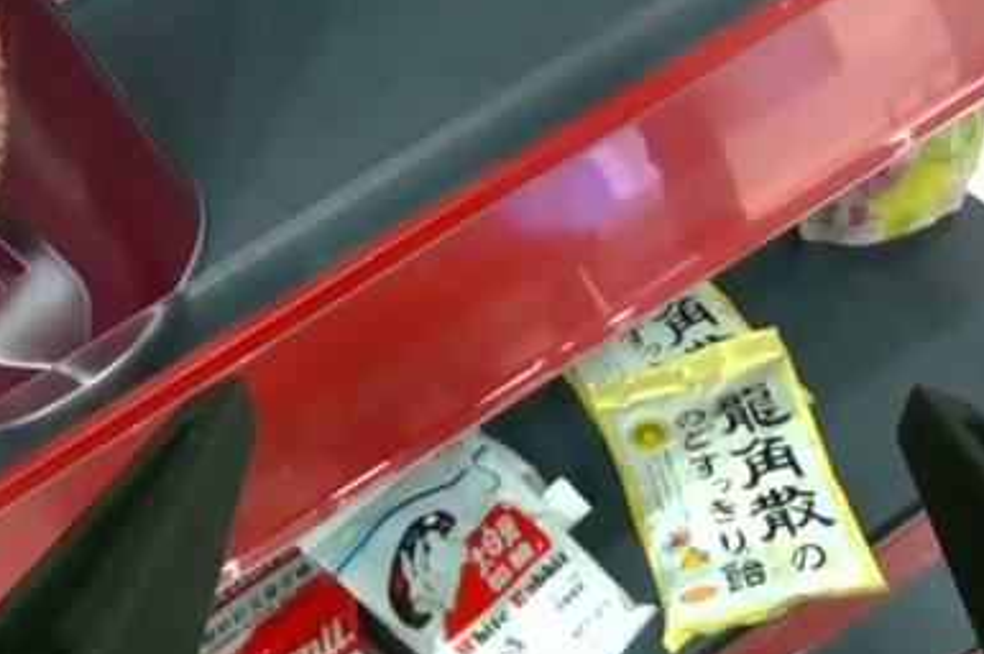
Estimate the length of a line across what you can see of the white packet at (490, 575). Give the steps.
Actual span ~ 12.1 cm
Edges: (413, 650), (556, 512)
Span in the image = sqrt((556 - 413)**2 + (650 - 512)**2) = 199 px
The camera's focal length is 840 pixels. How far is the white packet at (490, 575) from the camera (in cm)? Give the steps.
Distance from the camera = focal length * actual span / span in the image = 840 * 12.1 / 199 = 51.1 cm
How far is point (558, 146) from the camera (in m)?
0.14
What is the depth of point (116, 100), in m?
0.13
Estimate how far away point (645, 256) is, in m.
0.16
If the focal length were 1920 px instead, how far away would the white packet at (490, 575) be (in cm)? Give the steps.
Distance from the camera = focal length * actual span / span in the image = 1920 * 12.1 / 199 = 116.7 cm
